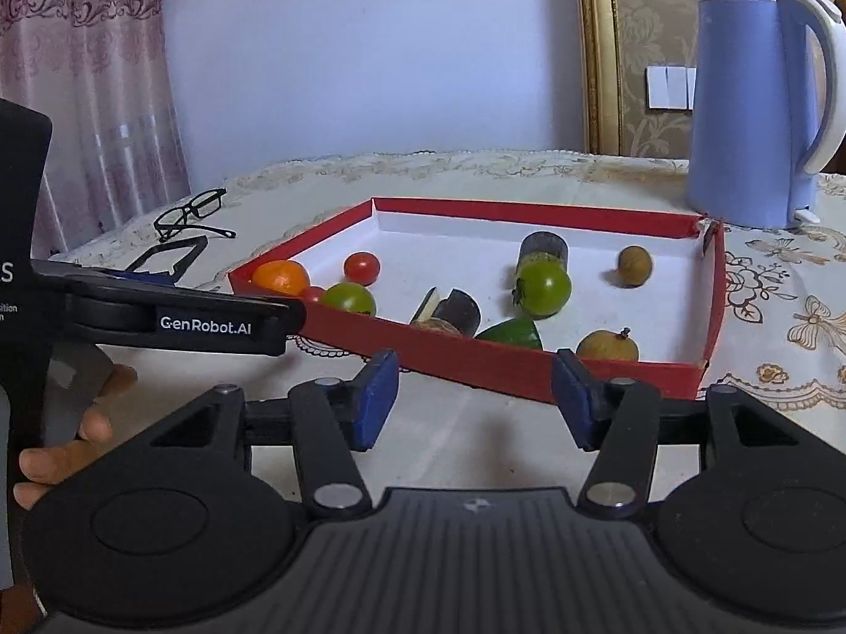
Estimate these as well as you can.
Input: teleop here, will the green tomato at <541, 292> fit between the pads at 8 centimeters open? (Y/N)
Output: Y
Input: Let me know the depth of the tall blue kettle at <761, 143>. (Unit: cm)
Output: 37.1
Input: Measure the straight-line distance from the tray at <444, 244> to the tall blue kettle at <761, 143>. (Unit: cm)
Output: 31.6
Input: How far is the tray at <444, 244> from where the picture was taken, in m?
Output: 0.414
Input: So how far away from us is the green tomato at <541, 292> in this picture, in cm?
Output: 27.9
